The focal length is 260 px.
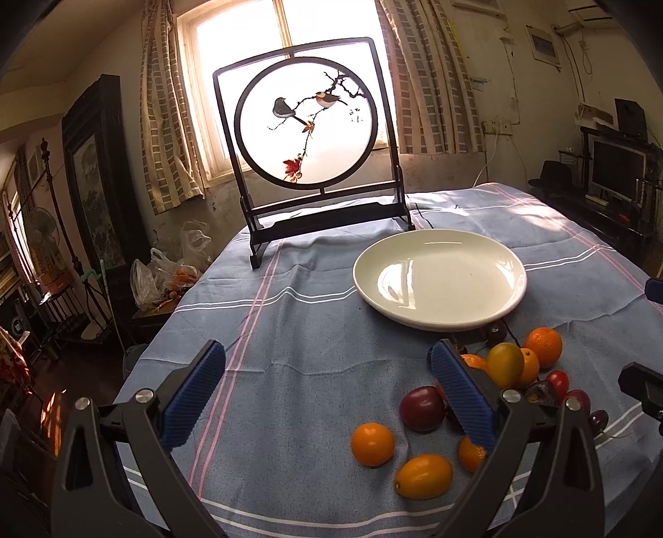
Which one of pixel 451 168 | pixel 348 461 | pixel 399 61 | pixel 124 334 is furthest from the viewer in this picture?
pixel 124 334

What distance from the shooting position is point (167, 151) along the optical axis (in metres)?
0.950

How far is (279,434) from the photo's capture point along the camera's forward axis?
0.193m

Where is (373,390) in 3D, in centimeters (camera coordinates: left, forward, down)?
(-4.3, 22.0, 11.2)

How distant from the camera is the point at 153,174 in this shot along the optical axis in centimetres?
91.8

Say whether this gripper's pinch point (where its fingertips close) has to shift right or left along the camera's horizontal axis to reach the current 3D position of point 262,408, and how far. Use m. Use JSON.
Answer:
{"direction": "left", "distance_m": 0.065}

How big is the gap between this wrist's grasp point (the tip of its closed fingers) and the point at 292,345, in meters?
0.173

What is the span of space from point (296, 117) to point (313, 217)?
0.738 feet

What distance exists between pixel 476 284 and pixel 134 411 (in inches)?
14.97

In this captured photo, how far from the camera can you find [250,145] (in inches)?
18.19

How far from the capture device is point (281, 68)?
0.392 meters

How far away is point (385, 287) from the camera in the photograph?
0.361 meters

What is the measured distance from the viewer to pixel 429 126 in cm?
86.9

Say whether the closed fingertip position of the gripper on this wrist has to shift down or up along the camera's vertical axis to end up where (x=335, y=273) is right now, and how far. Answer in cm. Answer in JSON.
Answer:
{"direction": "up", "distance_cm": 3.2}

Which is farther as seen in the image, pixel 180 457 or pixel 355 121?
pixel 355 121

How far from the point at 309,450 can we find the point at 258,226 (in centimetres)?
50.3

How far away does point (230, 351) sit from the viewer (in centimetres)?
31.0

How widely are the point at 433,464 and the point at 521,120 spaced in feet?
5.248

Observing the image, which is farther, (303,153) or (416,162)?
(416,162)

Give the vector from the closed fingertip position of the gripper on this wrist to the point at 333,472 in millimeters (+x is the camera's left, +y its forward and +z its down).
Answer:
(-5, 25, 124)

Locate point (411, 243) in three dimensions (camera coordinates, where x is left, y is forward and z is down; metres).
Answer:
(-0.148, 0.434, -0.050)

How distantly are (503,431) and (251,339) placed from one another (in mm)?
315

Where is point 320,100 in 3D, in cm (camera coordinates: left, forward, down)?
(1.6, 43.8, -35.2)

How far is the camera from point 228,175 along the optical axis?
1.180 metres

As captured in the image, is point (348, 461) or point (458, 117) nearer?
point (348, 461)

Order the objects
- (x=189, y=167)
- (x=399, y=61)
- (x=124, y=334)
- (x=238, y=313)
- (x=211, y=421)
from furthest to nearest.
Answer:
(x=124, y=334), (x=189, y=167), (x=399, y=61), (x=238, y=313), (x=211, y=421)

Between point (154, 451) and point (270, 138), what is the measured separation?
53.5 centimetres
